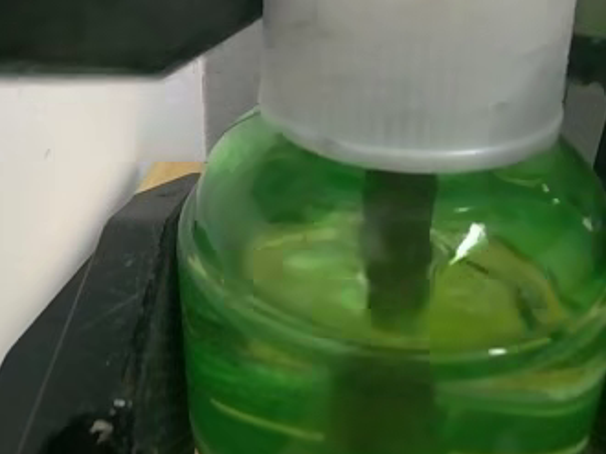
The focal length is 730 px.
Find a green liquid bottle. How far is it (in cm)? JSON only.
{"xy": [375, 353], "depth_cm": 6.0}
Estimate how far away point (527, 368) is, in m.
0.062
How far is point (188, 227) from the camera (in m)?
0.069
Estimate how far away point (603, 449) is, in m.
0.072
